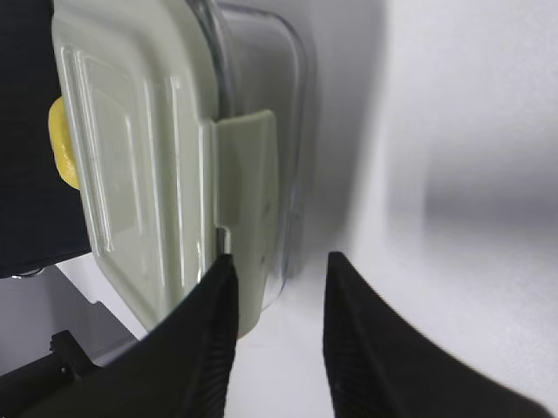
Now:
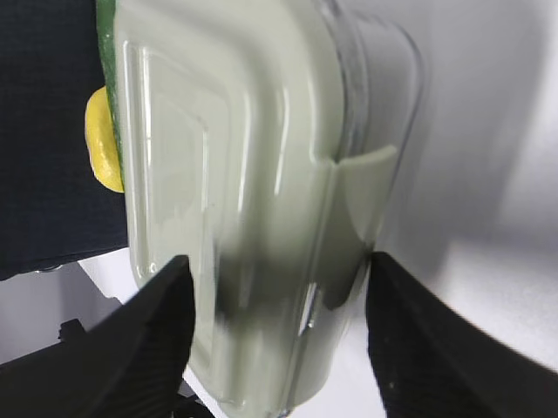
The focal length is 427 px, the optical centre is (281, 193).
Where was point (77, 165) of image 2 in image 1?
[46, 171]
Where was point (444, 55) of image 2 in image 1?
[320, 38]
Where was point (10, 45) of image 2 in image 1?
out of view
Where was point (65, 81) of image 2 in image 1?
[29, 92]
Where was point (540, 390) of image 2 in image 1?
on the gripper
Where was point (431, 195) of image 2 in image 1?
[328, 156]
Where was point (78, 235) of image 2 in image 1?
[53, 237]
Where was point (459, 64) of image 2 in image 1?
[331, 44]
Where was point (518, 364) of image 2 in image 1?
on the gripper
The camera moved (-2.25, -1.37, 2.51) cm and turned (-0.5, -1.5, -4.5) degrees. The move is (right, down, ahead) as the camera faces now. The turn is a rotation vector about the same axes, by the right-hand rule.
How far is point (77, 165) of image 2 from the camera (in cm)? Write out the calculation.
In image 1: (46, 171)
Lens distortion: small
Corrected for the turn = (46, 171) rotated by (0.5, 1.5, 4.5) degrees = (63, 150)
Parallax in y = 150 - 165 = -15 px
Pixels from centre = 150 - 193 = -43 px
Depth = (focal length × move down - pixels from centre × move ahead) / parallax = (427 × (-1.37) - (-43) × 2.51) / (-15) = (-584.99 - (-107.93)) / (-15) = -477.06 / (-15) = 31.8 cm
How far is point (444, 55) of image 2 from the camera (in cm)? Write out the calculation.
In image 1: (320, 38)
Lens distortion: small
Corrected for the turn = (320, 38) rotated by (0.5, 1.5, 4.5) degrees = (344, 37)
Parallax in x = 344 - 444 = -100 px
Pixels from centre = 344 - 281 = 63 px
Depth = (focal length × move right - pixels from centre × move ahead) / parallax = (427 × (-2.25) - 63 × 2.51) / (-100) = (-960.75 - 158.13) / (-100) = -1118.88 / (-100) = 11.2 cm
